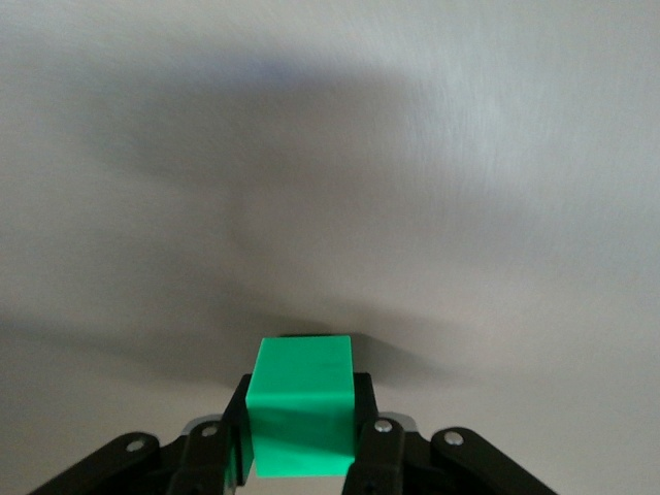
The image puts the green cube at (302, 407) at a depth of 12.6 cm.
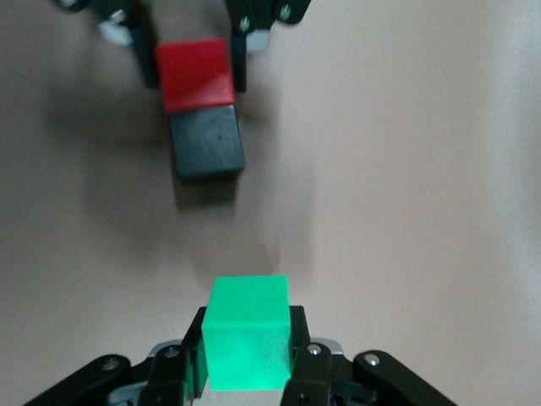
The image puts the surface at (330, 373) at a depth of 10.2 cm.
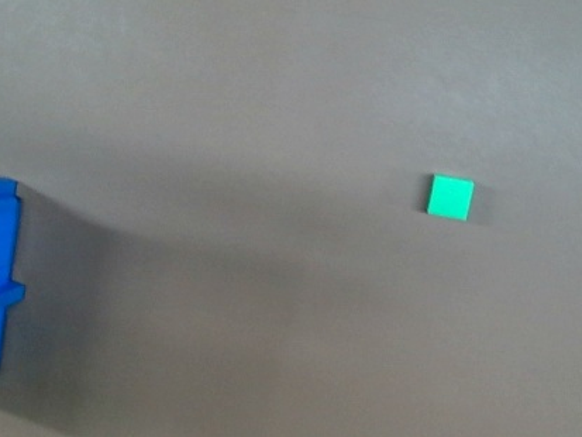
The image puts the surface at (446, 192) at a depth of 49.7 cm.
